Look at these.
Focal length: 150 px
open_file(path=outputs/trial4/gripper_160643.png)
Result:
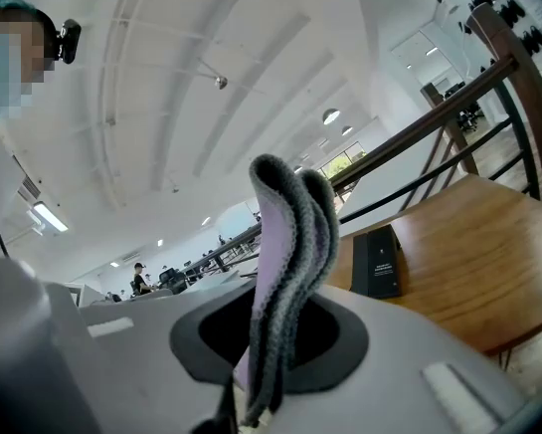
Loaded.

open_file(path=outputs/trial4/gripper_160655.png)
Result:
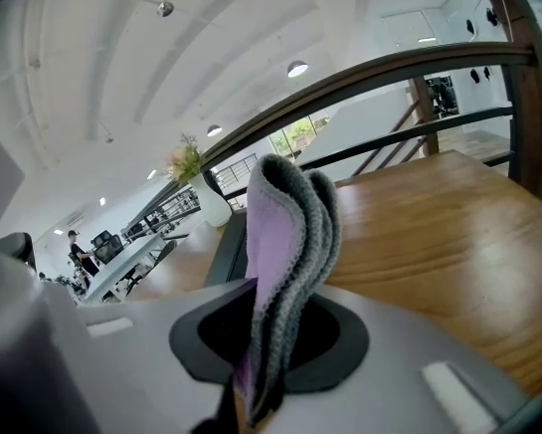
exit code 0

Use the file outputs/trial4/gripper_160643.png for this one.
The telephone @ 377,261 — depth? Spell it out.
forty-seven centimetres

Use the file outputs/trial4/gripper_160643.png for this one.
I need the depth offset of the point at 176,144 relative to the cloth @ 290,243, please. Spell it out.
three hundred sixty-six centimetres

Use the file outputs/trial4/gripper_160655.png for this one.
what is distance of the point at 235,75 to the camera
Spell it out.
three hundred seventy-nine centimetres

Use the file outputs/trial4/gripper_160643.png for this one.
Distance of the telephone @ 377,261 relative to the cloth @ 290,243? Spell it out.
fifty-six centimetres

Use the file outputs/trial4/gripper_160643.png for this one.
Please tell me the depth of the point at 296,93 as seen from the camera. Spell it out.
three hundred ninety-eight centimetres

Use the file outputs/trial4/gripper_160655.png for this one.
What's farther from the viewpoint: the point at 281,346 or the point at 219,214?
the point at 219,214

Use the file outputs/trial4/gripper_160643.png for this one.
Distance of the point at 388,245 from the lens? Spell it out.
forty-seven centimetres

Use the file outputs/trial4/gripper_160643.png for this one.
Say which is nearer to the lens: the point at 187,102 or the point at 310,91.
the point at 187,102

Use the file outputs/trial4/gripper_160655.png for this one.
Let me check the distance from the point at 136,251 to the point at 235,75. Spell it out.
five hundred seventy-one centimetres

